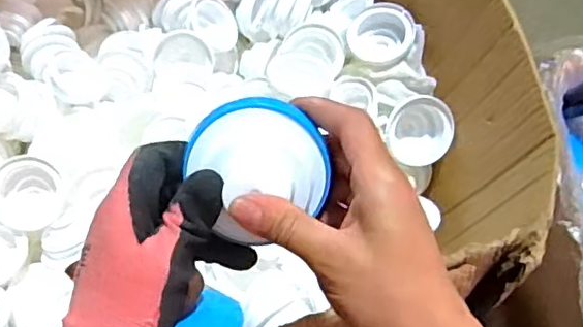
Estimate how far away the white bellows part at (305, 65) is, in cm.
71.5
